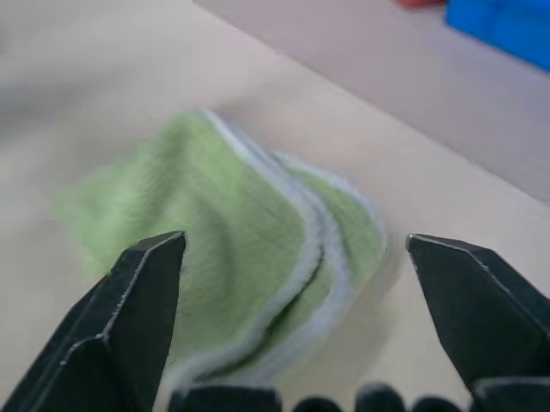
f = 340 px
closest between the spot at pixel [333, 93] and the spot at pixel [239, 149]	The spot at pixel [239, 149].
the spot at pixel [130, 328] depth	6.4 cm.
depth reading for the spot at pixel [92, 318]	6.0 cm.
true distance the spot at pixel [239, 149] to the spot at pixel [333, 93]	12.5 cm.
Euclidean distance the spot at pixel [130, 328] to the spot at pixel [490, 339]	7.2 cm.
